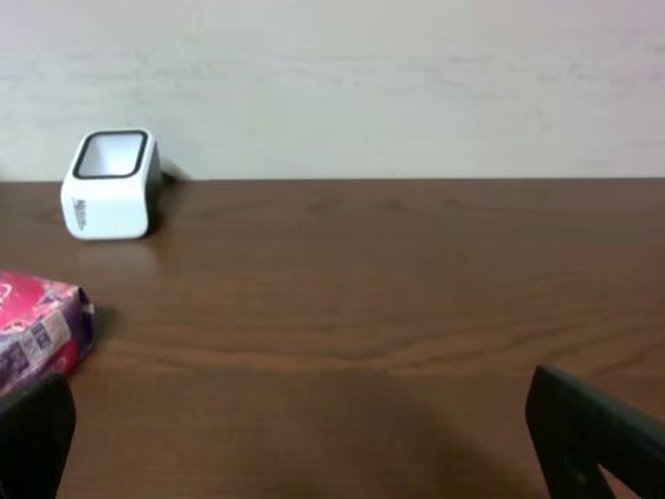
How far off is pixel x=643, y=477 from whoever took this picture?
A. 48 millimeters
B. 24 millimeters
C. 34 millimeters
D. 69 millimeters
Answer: D
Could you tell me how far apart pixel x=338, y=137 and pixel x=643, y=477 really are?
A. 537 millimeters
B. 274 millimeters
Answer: A
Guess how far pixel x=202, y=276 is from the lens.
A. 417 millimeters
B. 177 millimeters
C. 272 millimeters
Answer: A
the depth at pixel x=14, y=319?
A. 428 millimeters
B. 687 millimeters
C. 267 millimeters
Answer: C
